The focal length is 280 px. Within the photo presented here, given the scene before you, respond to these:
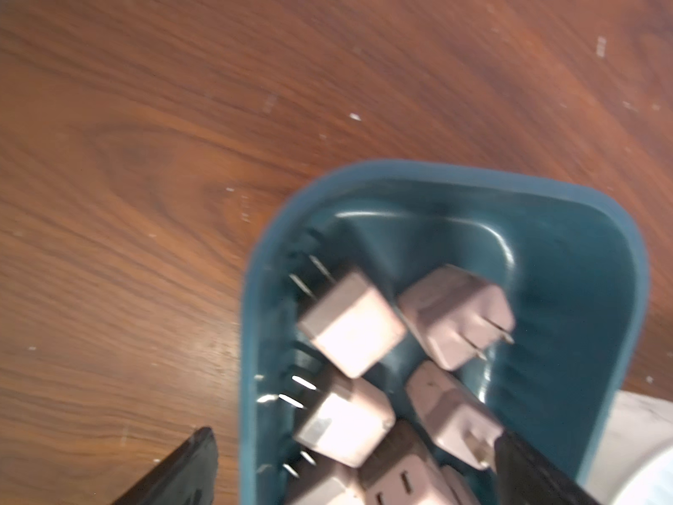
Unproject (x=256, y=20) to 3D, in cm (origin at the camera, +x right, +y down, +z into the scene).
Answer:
(-3.6, -9.8, 13.2)

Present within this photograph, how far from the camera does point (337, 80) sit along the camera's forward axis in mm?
141

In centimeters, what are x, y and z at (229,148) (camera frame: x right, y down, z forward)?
(-5.2, -4.7, 14.2)

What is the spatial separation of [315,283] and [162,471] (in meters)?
0.097

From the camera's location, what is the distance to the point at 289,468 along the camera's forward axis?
164 millimetres

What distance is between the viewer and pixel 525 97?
0.505ft

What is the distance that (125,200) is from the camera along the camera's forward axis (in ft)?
0.465

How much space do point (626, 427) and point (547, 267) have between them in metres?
0.117

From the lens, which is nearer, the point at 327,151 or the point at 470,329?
the point at 470,329

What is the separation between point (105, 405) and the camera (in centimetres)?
16.1

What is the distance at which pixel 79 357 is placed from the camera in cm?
15.4

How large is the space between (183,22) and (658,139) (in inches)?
10.78

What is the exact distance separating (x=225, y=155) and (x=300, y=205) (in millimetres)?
77

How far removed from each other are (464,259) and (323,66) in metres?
0.124

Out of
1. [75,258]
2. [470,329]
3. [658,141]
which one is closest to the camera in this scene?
[470,329]

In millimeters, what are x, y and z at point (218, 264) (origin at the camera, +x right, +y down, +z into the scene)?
(-62, 6, 153)

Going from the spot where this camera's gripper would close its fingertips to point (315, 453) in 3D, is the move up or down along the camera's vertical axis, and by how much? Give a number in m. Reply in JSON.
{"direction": "down", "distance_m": 0.061}

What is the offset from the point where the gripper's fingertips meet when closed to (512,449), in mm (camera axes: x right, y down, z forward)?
(46, 1, -16)

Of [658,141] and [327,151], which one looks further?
[658,141]

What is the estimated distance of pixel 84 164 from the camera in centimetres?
13.7

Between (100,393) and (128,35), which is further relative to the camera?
(100,393)

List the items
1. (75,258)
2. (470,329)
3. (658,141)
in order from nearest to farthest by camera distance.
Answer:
(470,329) → (75,258) → (658,141)

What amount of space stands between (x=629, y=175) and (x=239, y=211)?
0.241 meters

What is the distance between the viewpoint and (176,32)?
13.0 centimetres

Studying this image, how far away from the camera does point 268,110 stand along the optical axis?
0.461 ft

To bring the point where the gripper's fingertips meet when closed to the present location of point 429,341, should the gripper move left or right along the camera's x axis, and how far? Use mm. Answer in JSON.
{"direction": "right", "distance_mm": 37}

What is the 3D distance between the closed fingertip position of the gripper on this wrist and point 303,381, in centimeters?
7.3
